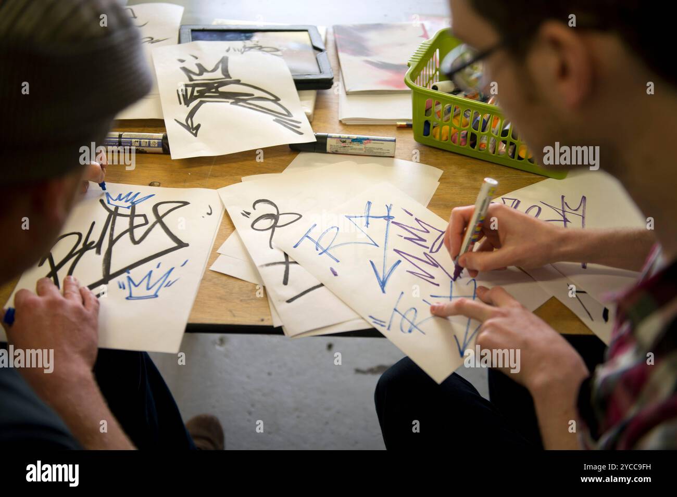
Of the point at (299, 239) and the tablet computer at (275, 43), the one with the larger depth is the tablet computer at (275, 43).
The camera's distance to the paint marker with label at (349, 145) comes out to 109.6cm.
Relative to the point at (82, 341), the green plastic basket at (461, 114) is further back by 20.5cm.
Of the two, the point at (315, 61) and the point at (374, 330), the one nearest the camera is the point at (374, 330).
